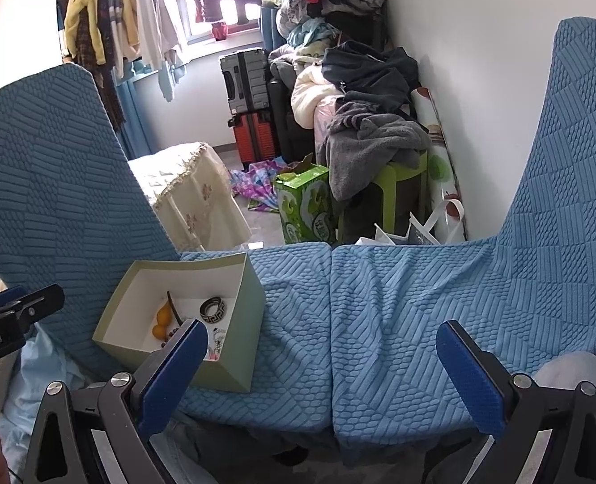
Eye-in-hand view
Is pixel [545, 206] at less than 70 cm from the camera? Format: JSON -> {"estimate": true}
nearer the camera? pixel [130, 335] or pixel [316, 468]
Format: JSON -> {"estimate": "pixel [130, 335]"}
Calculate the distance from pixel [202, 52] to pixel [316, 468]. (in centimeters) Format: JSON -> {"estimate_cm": 252.4}
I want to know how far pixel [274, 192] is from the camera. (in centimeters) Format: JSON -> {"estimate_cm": 147.4}
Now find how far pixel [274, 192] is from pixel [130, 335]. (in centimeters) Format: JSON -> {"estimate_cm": 116.8}
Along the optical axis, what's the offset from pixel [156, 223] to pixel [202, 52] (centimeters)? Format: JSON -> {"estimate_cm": 115.7}
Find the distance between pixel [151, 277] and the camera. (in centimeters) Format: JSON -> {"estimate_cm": 46.9}
